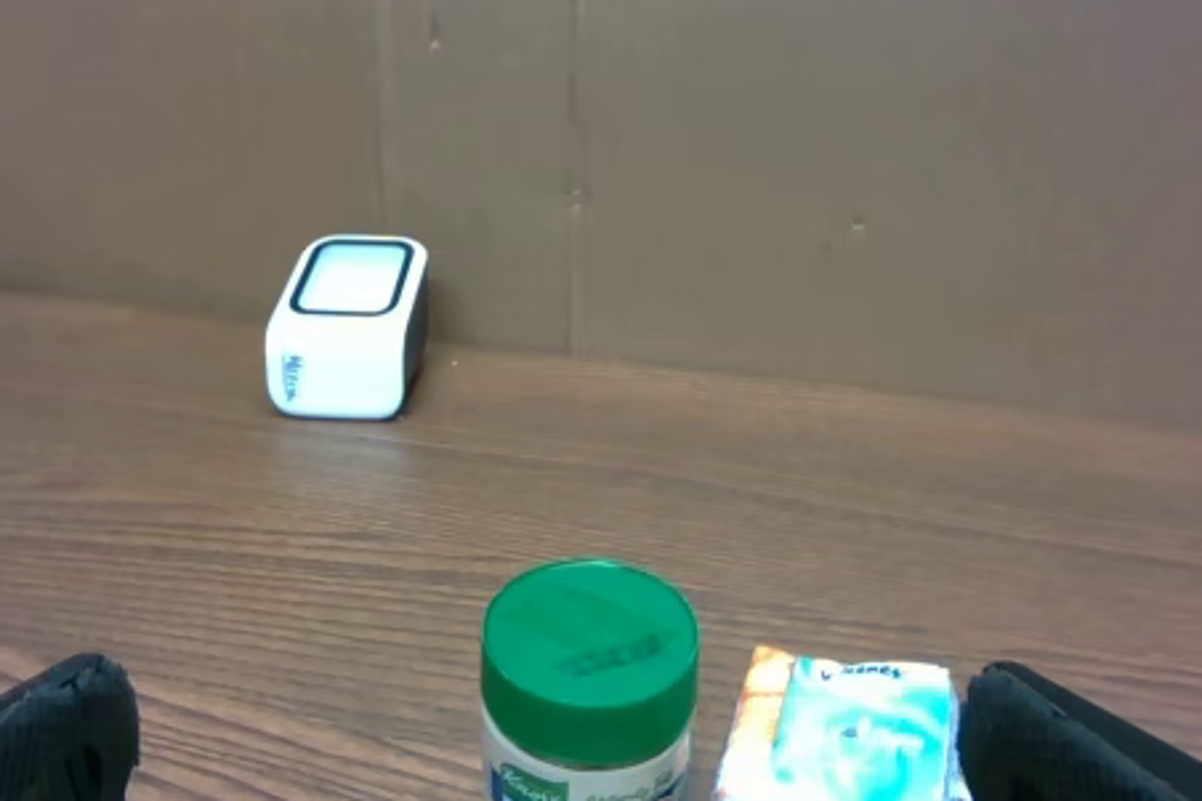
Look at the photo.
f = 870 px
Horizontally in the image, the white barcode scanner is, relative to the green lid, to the left.
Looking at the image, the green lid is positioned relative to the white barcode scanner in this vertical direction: down.
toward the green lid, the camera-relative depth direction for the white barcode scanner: closer
